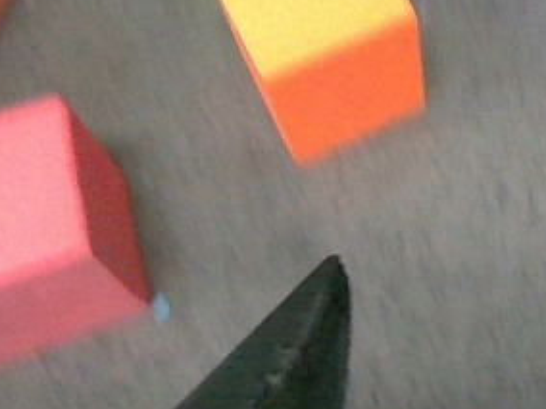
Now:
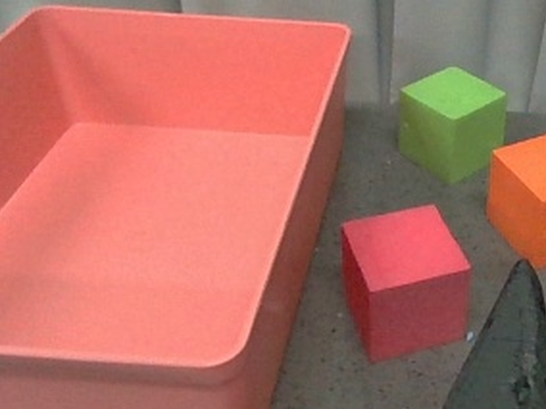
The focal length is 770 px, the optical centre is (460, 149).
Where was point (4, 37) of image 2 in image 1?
out of view
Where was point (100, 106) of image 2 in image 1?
out of view
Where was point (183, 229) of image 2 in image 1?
out of view
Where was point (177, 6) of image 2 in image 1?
out of view
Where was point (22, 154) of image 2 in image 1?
out of view
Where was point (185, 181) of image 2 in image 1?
out of view
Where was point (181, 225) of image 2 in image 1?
out of view
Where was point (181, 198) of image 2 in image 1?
out of view
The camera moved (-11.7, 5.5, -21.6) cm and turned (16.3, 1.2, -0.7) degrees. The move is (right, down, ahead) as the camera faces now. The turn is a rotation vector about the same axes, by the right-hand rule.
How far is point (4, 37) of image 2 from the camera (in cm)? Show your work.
Match in image 1: out of view, so can't triangulate
Depth by eye ≈ 54.6 cm
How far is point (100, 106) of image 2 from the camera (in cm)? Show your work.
Match in image 1: out of view, so can't triangulate
Depth by eye ≈ 63.2 cm
